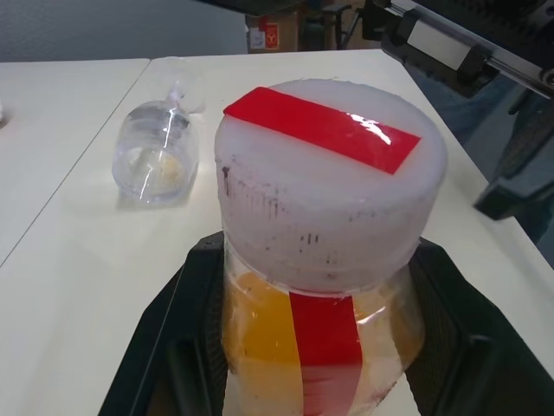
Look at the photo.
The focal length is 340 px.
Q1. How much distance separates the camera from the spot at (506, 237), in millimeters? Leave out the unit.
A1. 266

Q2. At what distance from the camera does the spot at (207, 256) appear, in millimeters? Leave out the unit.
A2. 74

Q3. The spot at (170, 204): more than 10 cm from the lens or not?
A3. yes

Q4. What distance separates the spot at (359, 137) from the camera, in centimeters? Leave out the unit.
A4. 6.2

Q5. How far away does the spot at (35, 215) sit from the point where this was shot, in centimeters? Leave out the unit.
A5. 29.0

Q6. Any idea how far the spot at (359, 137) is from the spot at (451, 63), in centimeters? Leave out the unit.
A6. 7.1

